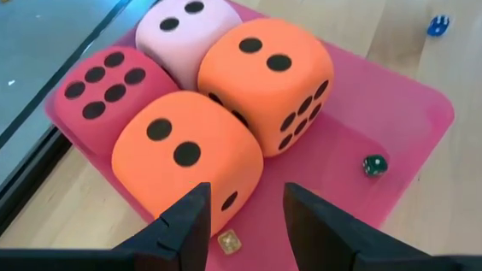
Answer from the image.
**hmm, the translucent red tray located at x=405, y=118... left of my hand or right? Answer in a sentence.**
The side of the gripper that the translucent red tray located at x=405, y=118 is on is the right.

**remaining end effector advance to the translucent red tray located at x=405, y=118? Answer in inches. Answer in a sentence.**
Moving straight along its axis, the tool tip reaches the level of the translucent red tray located at x=405, y=118 after 5.7 inches.

